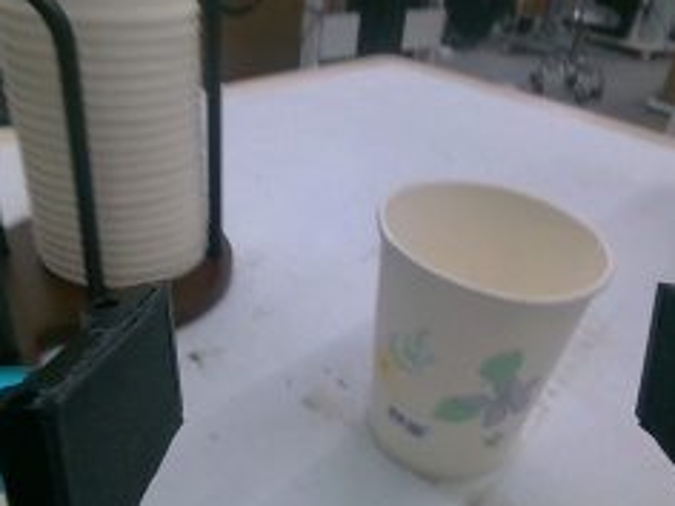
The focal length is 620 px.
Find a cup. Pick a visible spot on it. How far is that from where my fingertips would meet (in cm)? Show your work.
Where the fingertips would meet: pixel (407, 352), depth ≈ 11.4 cm
Cup: pixel (496, 264), depth ≈ 22.0 cm
Forward = object depth − fingertip depth = 22.0 − 11.4 = 10.6 cm
Right of the fingertips ≈ 4.0 cm
Down from the fingertips ≈ -2.4 cm
Straight-line distance = √(forward² + right² + down²) = √(10.6² + 4.0² + (-2.4)²) = 11.6 cm
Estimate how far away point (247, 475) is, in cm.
20.1
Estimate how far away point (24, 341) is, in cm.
22.6
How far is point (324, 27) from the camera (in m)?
2.199
